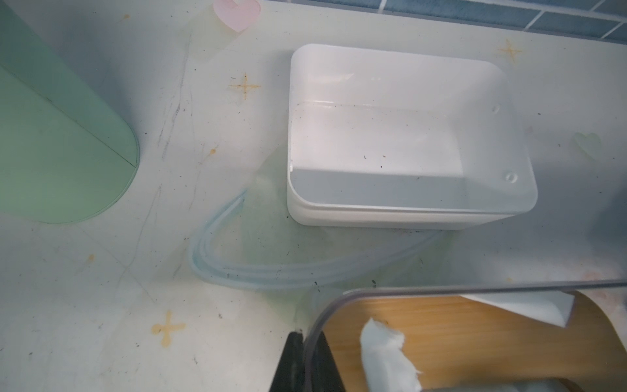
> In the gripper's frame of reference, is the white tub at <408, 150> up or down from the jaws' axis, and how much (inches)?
Move the gripper 1.5 in up.
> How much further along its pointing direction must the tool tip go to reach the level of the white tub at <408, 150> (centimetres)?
Estimated 16.5 cm.
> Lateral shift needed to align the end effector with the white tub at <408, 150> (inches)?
Something like 4.1 in to the right.
